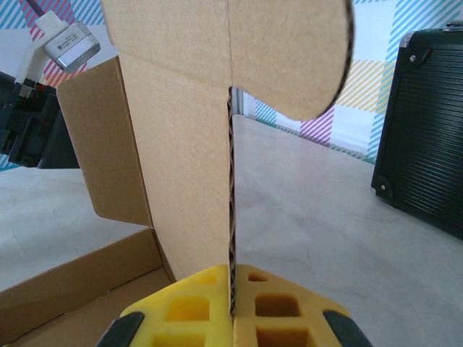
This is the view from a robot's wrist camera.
How far in front of the tool tip does the black case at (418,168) sit along the approach axis, ignoring sideways offset?
Options: 0.118m | 0.449m | 0.230m
0.230m
Looking at this photo, what's the depth of the cardboard at (74,283)?
Options: 0.536m | 2.585m | 0.244m | 1.178m
0.244m
With depth held fixed, what translation aligns the gripper with the cardboard at (74,283)?
Options: right by 0.135m / down by 0.121m | left by 0.135m / up by 0.121m | left by 0.135m / down by 0.121m | right by 0.135m / up by 0.121m
left by 0.135m / down by 0.121m
Could you work out how far sideways the hand must move to line up with the black case?
Options: left by 0.218m | right by 0.218m
right by 0.218m
